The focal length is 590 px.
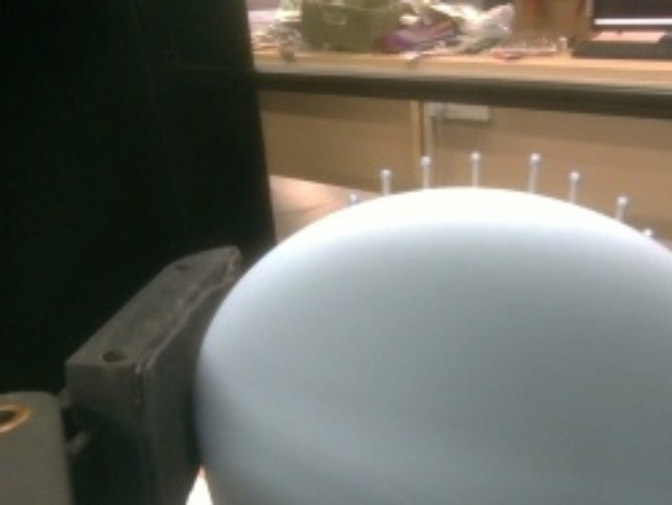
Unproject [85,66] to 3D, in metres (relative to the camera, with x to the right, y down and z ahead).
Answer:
(-0.524, -0.393, 1.283)

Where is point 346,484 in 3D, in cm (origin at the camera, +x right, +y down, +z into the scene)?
(0.1, 2.6, 6.6)

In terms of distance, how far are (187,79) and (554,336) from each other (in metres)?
1.361

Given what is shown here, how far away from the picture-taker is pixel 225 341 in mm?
79

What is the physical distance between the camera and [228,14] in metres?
1.246

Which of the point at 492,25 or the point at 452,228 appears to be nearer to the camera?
the point at 452,228

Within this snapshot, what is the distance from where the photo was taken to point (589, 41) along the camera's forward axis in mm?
1516

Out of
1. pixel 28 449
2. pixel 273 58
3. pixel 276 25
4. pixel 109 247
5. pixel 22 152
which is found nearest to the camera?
pixel 28 449

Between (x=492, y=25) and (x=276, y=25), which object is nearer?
(x=492, y=25)

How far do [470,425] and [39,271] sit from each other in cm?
140.1

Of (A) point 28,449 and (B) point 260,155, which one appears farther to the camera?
(B) point 260,155

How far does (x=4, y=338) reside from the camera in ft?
4.209

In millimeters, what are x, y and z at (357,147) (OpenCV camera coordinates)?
(71, -324, 1801)

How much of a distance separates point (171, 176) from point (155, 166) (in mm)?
48

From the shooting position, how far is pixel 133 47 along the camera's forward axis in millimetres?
1288

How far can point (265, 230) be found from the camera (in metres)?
1.442

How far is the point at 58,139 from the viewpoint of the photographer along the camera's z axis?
127.9cm

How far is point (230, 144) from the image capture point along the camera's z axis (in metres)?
1.359

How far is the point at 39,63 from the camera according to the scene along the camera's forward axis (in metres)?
1.220

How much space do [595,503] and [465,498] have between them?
0.014 metres

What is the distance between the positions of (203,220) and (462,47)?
0.834 metres

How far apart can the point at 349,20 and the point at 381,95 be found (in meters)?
0.710

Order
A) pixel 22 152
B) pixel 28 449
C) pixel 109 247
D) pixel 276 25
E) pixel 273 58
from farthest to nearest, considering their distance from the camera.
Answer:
pixel 276 25 → pixel 273 58 → pixel 109 247 → pixel 22 152 → pixel 28 449
